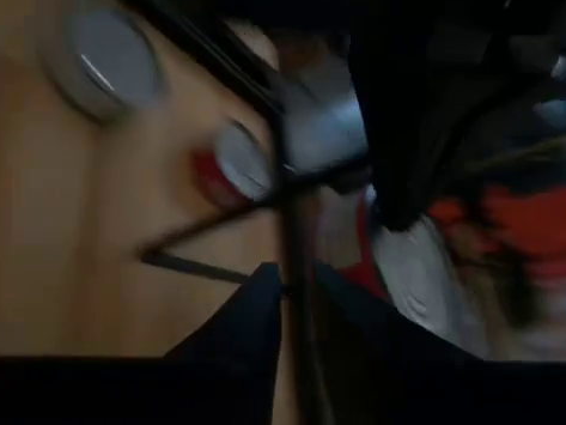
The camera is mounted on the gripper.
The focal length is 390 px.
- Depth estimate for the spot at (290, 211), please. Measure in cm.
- 48.4 centimetres or so.
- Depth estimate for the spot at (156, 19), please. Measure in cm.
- 38.0 centimetres or so.
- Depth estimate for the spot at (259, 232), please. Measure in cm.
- 42.4 centimetres or so.
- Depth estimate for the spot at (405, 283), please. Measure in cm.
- 17.1 centimetres or so.
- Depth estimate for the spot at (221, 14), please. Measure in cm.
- 8.1 centimetres or so.
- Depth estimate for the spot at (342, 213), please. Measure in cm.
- 18.3 centimetres or so.
